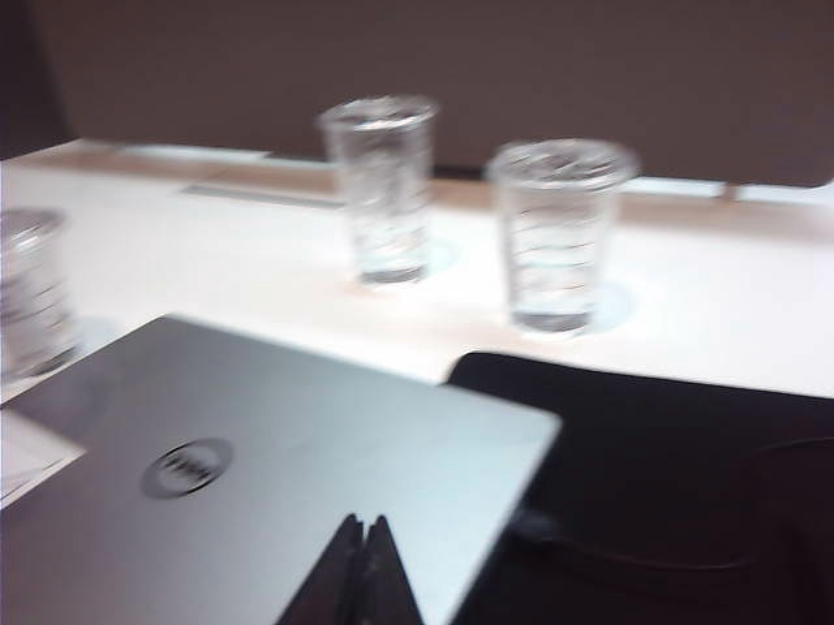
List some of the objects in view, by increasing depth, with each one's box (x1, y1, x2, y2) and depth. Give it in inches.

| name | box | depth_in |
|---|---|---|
| black cable | [510, 436, 834, 573] | 10.6 |
| black mat | [448, 353, 834, 625] | 12.0 |
| silver laptop | [1, 318, 559, 625] | 12.1 |
| clear plastic cup | [489, 139, 639, 332] | 14.8 |
| clear plastic cup | [0, 208, 79, 382] | 16.4 |
| clear plastic cup | [318, 95, 438, 284] | 17.8 |

